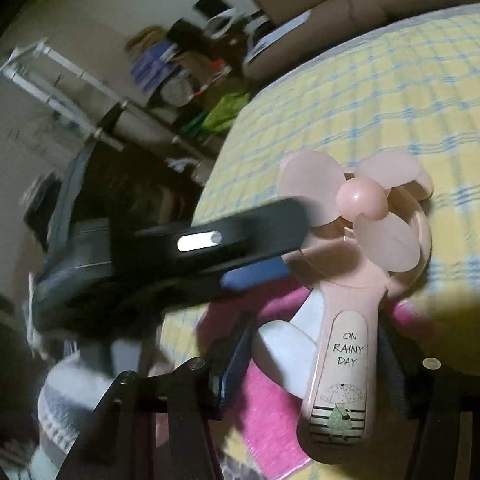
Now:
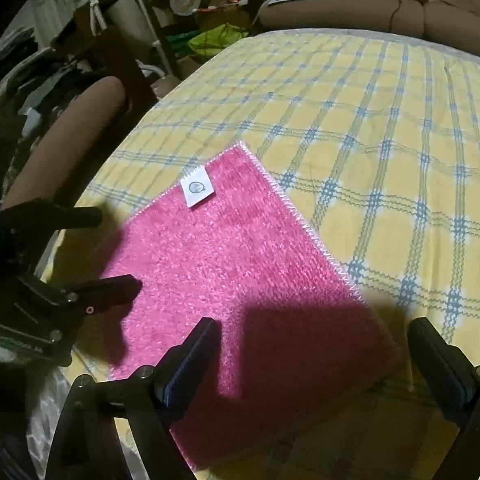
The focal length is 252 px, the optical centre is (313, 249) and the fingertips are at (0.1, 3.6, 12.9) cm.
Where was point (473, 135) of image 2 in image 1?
[454, 98]
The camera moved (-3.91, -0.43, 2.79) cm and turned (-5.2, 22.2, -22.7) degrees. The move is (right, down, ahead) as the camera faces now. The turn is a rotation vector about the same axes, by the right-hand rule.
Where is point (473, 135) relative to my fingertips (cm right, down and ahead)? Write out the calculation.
Match in image 1: (454, 98)
Lens distortion: too large to triangulate
Depth ≈ 16.3 cm
Right of the camera ≈ 13.4 cm
Down from the camera ≈ -9.5 cm
Offset = (right, down, depth) − fingertips = (13.4, -9.5, 16.3) − (0.1, 3.6, 12.9) = (13.3, -13.1, 3.4) cm
Would the fingertips close on that exact spot? no
